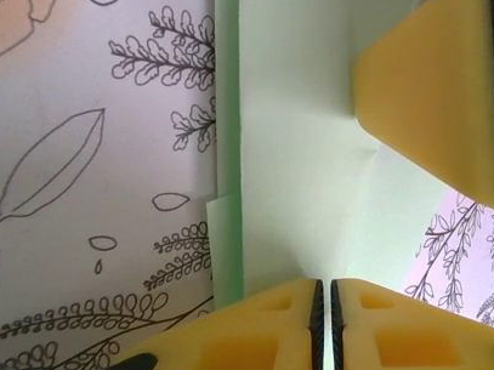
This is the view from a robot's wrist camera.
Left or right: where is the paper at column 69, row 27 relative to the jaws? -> Left for the paper at column 69, row 27.
